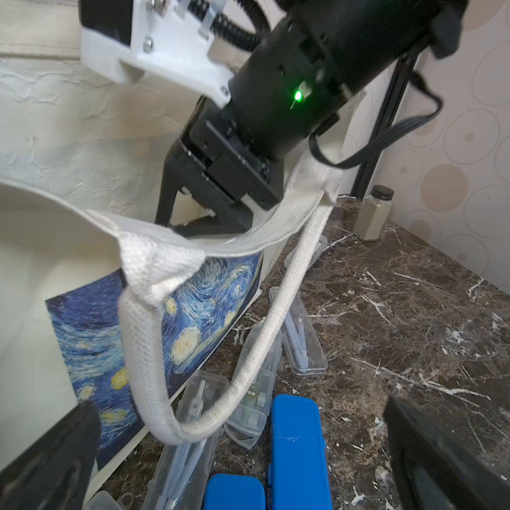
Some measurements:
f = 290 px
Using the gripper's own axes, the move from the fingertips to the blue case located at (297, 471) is 0.05 m to the right, 0.19 m down and 0.08 m forward.
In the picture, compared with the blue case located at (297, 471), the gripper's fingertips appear higher.
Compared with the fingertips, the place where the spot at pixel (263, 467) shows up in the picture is lower.
